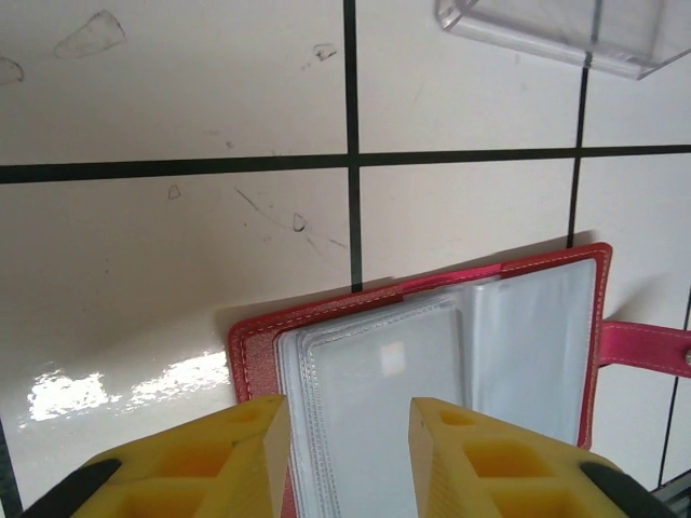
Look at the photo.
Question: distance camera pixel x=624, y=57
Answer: Roughly 0.167 m.

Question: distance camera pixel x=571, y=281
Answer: Roughly 0.172 m.

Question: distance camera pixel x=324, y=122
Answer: Roughly 0.122 m.

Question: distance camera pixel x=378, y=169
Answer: Roughly 0.133 m.

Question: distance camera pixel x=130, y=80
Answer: Roughly 0.100 m.

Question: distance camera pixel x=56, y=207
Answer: Roughly 0.099 m.

